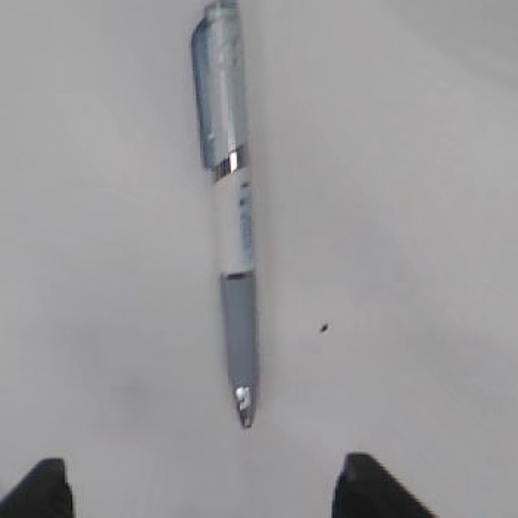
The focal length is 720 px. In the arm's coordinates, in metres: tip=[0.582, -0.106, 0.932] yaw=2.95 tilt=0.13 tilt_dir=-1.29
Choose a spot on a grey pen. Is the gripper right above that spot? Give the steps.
Grey pen: at (215, 40)
Going straight down, the gripper lands at: (217, 284)
Offset right in the picture ~ -0.001 m
Offset up in the picture ~ 0.077 m
Picture right, in the arm's axes = (cos(yaw), sin(yaw)) = (cos(2.95), sin(2.95)) = (-0.982, 0.190)
Picture up, in the arm's axes = (-sin(yaw), cos(yaw)) = (-0.190, -0.982)
Move = offset right * picture right + offset up * picture up = -0.001 * (-0.982, 0.190) + 0.077 * (-0.190, -0.982) = (-0.014, -0.076) m
New position = tip + move = (0.582, -0.106) + (-0.014, -0.076) = (0.568, -0.182) m
Distance to move = sqrt((-0.014)**2 + (-0.076)**2) = 0.077 m
Lined up (within 0.02 m)? 0.077 >= 0.02, so no
